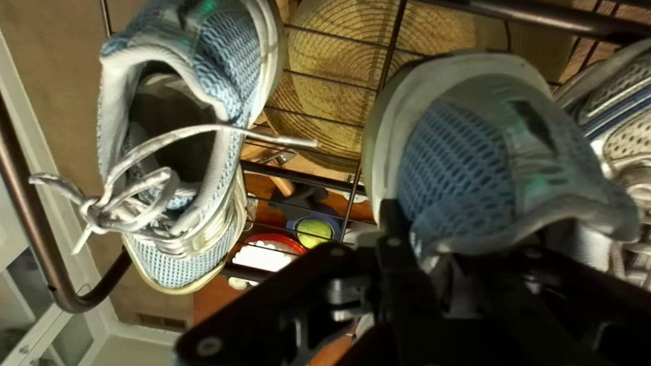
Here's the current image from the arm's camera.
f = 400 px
Prompt: If I'm looking through this camera, how far away is the spot at pixel (222, 251)?
Response: about 32.2 cm

Prompt: distance from camera to the navy-trimmed running sneaker at (636, 103)?
Response: about 20.3 cm

Prompt: how far between the navy-trimmed running sneaker at (636, 103) and the spot at pixel (510, 162)
Response: about 14.2 cm

Prompt: What is the depth value of the spot at pixel (103, 340)?
Response: about 248.4 cm

Prompt: From where this photo was taken, how far away is the spot at pixel (510, 162)?
Response: about 11.5 cm

Prompt: what is distance of the spot at pixel (642, 85) to the camera
Response: about 20.0 cm

